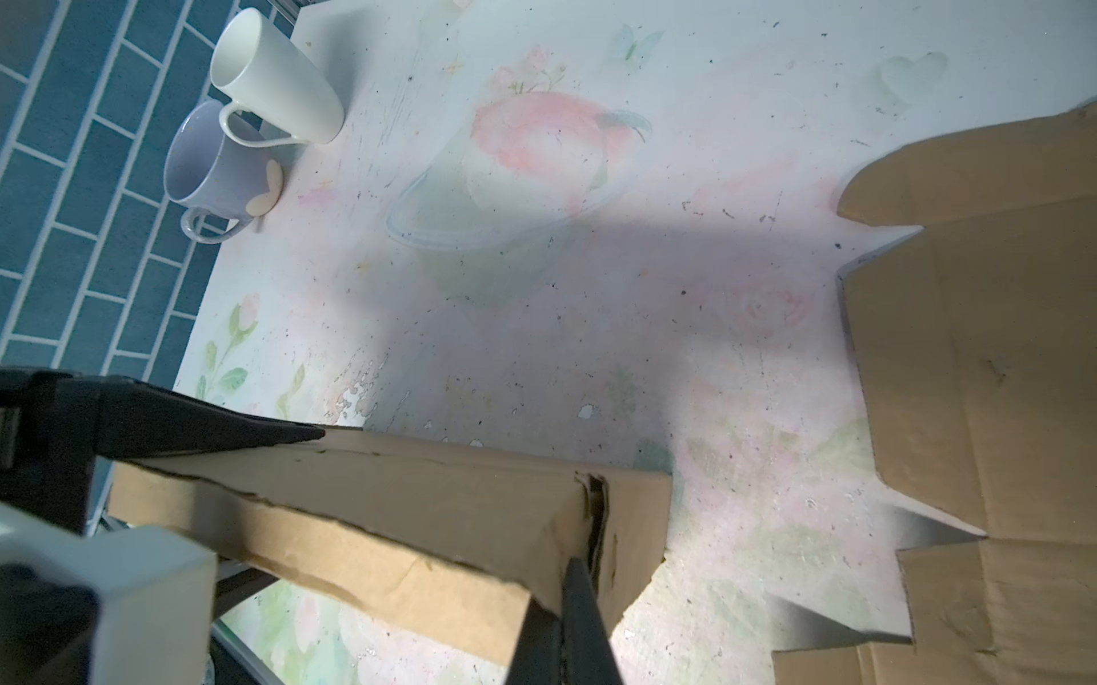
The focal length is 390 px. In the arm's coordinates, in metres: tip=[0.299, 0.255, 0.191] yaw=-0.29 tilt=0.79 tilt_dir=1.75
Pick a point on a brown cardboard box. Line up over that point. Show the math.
Brown cardboard box: pixel (973, 307)
Where the gripper would land: (553, 579)
Gap right in the picture ≈ 0.171 m
Gap up in the picture ≈ 0.101 m
Picture right, in the arm's axes = (cos(yaw), sin(yaw)) = (cos(-0.29), sin(-0.29)) = (0.958, -0.286)
Picture up, in the arm's axes = (-sin(yaw), cos(yaw)) = (0.286, 0.958)
Move = gap right · picture right + gap up · picture up = 0.171 · (0.958, -0.286) + 0.101 · (0.286, 0.958) = (0.193, 0.048) m
Goal = tip + move = (0.299, 0.255) + (0.193, 0.048) = (0.492, 0.303) m
Distance to move = √(0.193² + 0.048²) = 0.199 m
Lined up before the move (within 0.02 m)? 0.199 ≥ 0.02, so no
